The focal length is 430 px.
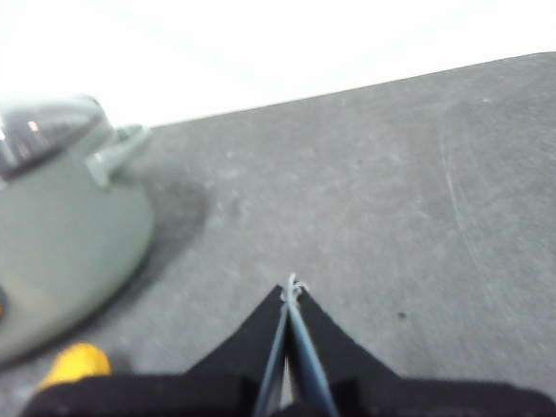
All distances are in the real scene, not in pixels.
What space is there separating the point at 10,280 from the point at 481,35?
0.701 meters

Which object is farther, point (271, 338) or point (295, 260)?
point (295, 260)

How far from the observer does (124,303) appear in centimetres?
36.7

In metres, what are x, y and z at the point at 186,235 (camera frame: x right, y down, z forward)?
(-0.093, 0.027, 0.440)

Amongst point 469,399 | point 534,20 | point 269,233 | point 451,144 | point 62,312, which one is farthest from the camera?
point 534,20

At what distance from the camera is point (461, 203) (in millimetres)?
383

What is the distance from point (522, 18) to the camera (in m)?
0.650

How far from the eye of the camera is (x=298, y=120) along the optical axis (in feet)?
2.162

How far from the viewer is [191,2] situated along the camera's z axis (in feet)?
2.175

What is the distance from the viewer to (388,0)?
2.123 feet

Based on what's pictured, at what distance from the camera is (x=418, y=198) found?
40.6 centimetres

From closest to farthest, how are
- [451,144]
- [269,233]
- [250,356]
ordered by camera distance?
[250,356] → [269,233] → [451,144]

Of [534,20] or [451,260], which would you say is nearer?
[451,260]

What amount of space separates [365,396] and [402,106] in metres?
0.610

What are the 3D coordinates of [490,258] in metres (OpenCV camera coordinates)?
(0.160, 0.038, 0.317)

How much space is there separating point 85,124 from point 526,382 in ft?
1.128

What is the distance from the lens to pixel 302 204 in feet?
1.451

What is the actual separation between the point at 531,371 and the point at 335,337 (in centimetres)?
20.2

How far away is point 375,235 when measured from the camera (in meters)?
0.372

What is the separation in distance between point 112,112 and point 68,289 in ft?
1.715

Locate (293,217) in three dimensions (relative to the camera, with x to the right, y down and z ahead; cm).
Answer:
(1.5, 0.9, 42.4)

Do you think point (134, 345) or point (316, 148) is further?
point (316, 148)

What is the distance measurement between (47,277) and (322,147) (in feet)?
1.158
